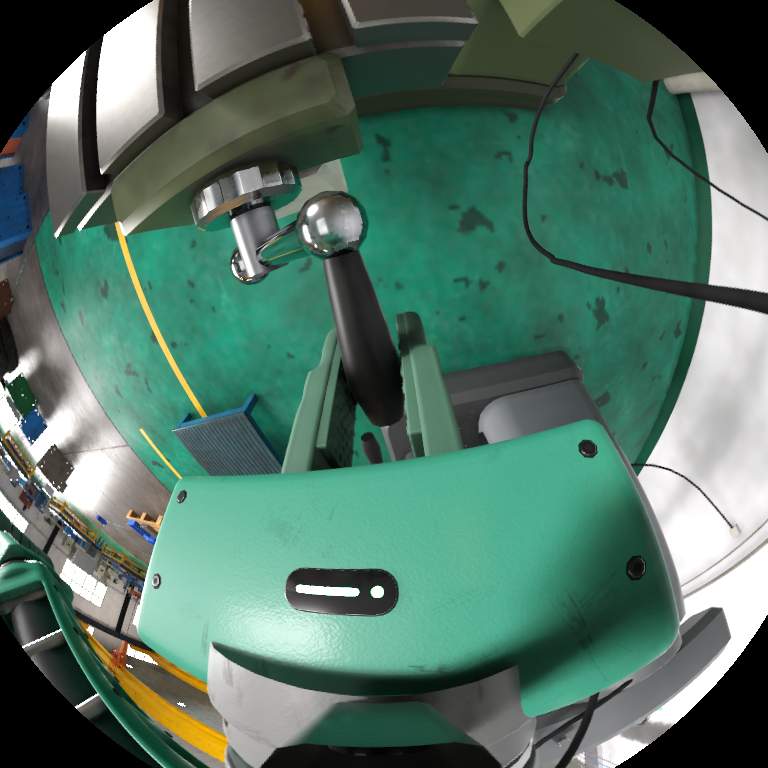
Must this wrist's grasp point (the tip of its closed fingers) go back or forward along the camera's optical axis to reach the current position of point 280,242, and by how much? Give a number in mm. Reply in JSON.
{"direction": "back", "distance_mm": 52}

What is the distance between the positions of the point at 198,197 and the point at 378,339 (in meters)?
0.116

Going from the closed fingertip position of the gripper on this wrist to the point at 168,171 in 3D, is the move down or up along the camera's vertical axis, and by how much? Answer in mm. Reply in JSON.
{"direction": "up", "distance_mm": 66}

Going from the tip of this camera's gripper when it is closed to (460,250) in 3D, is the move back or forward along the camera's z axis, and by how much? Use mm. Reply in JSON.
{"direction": "forward", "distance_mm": 791}

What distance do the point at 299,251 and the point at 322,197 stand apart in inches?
1.08

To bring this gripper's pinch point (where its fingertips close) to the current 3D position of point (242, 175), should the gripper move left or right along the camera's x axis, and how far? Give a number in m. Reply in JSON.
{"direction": "left", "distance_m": 0.060}

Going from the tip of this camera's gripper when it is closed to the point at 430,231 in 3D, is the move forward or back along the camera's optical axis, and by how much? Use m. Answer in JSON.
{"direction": "forward", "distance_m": 0.753}

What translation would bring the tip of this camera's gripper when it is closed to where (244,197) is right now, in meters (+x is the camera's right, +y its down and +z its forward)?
(-0.060, -0.053, -0.052)

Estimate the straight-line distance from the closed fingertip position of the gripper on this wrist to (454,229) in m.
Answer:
0.970

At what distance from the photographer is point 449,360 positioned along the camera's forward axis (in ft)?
3.936

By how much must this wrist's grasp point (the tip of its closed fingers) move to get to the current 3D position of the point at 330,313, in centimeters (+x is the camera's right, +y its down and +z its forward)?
(-21.7, -25.8, 92.9)

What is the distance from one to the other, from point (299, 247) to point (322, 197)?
24mm

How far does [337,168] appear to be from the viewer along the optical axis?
0.215 metres

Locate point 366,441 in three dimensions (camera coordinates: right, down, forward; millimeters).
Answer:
(-20, 67, 309)

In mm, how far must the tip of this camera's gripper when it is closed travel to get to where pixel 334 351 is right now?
41

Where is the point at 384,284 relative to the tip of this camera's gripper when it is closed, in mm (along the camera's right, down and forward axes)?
(6, -359, 869)

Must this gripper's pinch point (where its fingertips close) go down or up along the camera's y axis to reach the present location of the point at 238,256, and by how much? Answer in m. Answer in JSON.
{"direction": "up", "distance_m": 0.049}

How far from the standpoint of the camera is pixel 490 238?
2.956ft

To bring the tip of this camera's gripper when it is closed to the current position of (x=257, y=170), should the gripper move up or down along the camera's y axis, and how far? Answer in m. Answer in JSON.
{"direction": "up", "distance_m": 0.066}

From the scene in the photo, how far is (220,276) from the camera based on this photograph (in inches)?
37.47
